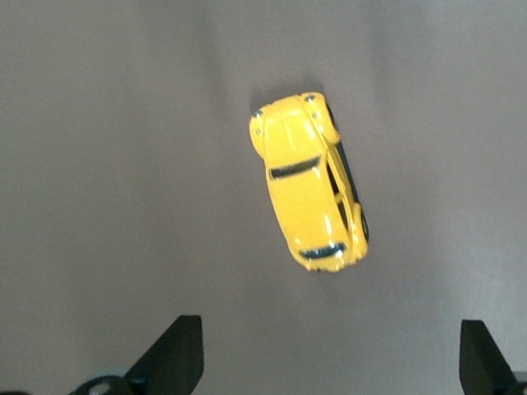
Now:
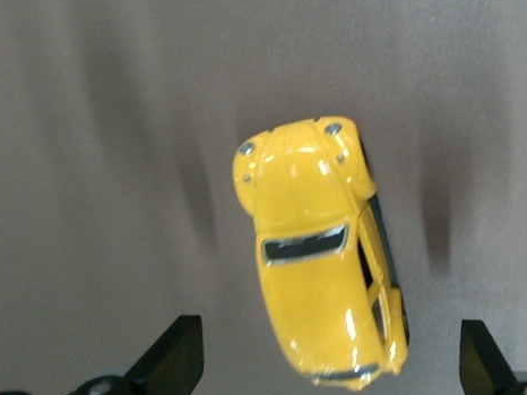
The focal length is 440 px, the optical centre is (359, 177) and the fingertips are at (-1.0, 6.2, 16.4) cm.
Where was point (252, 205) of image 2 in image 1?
[262, 148]
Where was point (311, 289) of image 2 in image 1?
[300, 193]
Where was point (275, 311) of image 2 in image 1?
[279, 209]
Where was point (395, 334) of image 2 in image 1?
[357, 231]
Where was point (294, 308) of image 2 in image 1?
[290, 205]
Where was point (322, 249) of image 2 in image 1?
[305, 169]
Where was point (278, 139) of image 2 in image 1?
[276, 108]
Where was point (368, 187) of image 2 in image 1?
[333, 135]
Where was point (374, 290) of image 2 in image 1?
[339, 196]
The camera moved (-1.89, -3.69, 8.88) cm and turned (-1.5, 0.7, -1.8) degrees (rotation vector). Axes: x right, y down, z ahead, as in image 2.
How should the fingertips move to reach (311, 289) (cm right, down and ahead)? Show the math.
Same point in image 1: (300, 193)
Lens distortion: small
Without the rotation = (300, 193) rotated by (1.5, -0.7, 1.8) degrees = (294, 180)
Disparity in y = 180 - 289 = -109 px
Pixels from centre = 180 - 177 = 3 px
Depth = (focal length * move down - pixels from centre * move ahead) / disparity = (440 * (-3.69) - 3 * 8.88) / (-109) = (-1623.6 - 26.64) / (-109) = -1650.24 / (-109) = 15.1 cm
Right of the camera = (x - centre x) * depth / focal length = (311 - 359) * 15.1 / 440 = -1.6 cm
Down from the camera = (y - centre y) * depth / focal length = (289 - 177) * 15.1 / 440 = 3.8 cm
From the fingertips = (right, down, depth) - fingertips = (-1.6, 3.8, 15.1) - (-1.0, 6.2, 16.4) = (-0.6, -2.4, -1.3) cm
Between the fingers? no
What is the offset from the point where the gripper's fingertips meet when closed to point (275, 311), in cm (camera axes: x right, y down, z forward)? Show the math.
Same point in image 1: (279, 209)
Lens distortion: small
Without the rotation = (279, 209) rotated by (1.5, -0.7, 1.8) degrees = (273, 195)
Disparity in y = 195 - 311 = -116 px
Pixels from centre = 195 - 177 = 18 px
Depth = (focal length * move down - pixels from centre * move ahead) / disparity = (440 * (-3.69) - 18 * 8.88) / (-116) = (-1623.6 - 159.84) / (-116) = -1783.44 / (-116) = 15.4 cm
Right of the camera = (x - centre x) * depth / focal length = (275 - 359) * 15.4 / 440 = -2.9 cm
Down from the camera = (y - centre y) * depth / focal length = (311 - 177) * 15.4 / 440 = 4.7 cm
From the fingertips = (right, down, depth) - fingertips = (-2.9, 4.7, 15.4) - (-1.0, 6.2, 16.4) = (-1.9, -1.5, -1.0) cm
Between the fingers? maybe
